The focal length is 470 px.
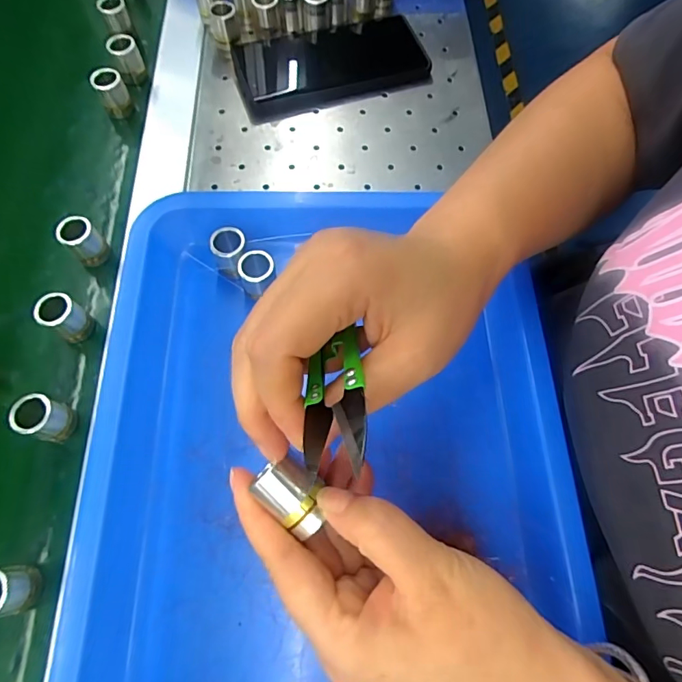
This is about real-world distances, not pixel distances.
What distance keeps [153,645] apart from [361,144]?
35.9 centimetres

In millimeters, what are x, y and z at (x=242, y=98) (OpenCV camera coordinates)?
(-83, -206, 394)

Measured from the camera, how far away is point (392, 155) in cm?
37.4

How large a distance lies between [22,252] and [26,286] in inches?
1.16

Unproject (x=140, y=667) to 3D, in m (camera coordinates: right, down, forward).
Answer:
(-0.101, 0.164, 0.240)

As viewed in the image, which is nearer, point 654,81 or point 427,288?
point 427,288

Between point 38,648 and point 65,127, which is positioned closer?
point 38,648

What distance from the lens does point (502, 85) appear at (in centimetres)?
135.9

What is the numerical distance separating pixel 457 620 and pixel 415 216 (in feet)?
0.79

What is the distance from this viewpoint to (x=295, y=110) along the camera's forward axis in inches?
15.35

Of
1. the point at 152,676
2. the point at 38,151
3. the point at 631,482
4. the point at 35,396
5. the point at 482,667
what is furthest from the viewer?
the point at 38,151

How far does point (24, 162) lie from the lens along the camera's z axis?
0.37m

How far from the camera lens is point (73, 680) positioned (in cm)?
22.1

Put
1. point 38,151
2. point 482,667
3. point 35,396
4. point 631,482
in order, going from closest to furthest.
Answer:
point 482,667
point 631,482
point 35,396
point 38,151

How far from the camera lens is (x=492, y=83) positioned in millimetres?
1356

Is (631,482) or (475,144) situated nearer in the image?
(631,482)

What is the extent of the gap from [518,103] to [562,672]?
4.817ft

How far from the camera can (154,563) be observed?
255mm

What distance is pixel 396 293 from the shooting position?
163 millimetres

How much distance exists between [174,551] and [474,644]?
171mm

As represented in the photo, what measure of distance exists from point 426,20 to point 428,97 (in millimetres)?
96

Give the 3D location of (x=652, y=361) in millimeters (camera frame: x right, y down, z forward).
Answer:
(134, 9, 202)

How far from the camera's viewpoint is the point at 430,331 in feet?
0.56
